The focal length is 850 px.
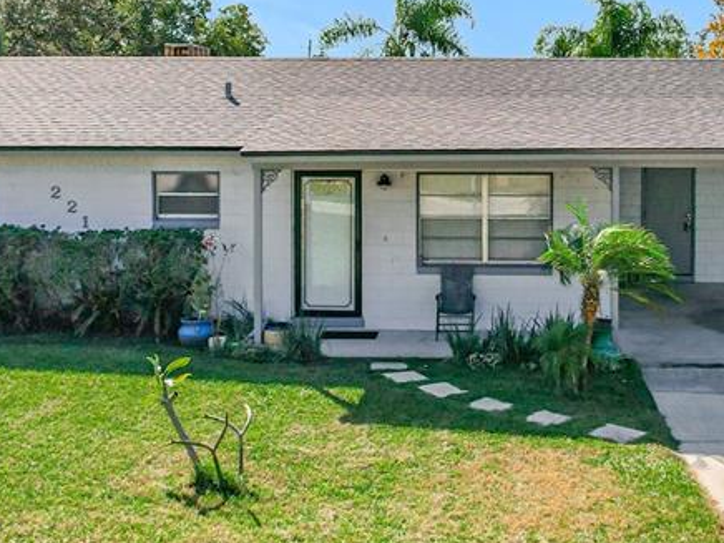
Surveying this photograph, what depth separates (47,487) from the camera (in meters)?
6.77

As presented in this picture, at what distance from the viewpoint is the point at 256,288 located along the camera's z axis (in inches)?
431

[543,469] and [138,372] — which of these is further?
[138,372]

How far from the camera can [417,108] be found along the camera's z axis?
12447 millimetres

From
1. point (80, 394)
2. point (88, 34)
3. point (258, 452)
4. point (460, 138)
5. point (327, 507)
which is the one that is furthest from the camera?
point (88, 34)

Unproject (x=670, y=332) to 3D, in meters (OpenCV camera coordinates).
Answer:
(4.27, 0.83, 11.59)

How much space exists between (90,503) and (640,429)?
4.63 meters

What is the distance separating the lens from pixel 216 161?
40.2 ft

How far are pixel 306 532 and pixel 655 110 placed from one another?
8598 millimetres

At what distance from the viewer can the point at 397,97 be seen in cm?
1338

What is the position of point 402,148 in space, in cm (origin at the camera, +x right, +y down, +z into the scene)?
(52, -153, 1041)

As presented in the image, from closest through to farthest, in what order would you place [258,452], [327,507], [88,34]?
[327,507] < [258,452] < [88,34]

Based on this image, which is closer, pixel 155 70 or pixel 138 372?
pixel 138 372

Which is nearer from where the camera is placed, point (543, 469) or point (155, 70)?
point (543, 469)

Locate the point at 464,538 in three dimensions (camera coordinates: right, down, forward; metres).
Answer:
(0.69, 1.69, 5.74)

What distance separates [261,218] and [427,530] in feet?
19.8

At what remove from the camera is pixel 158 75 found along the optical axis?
1519cm

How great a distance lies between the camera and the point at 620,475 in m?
6.68

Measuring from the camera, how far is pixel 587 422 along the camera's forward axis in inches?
318

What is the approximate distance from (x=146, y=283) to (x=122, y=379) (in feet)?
7.20

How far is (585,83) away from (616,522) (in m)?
9.38

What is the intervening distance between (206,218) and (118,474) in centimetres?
601

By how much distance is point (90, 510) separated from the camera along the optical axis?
6334 millimetres
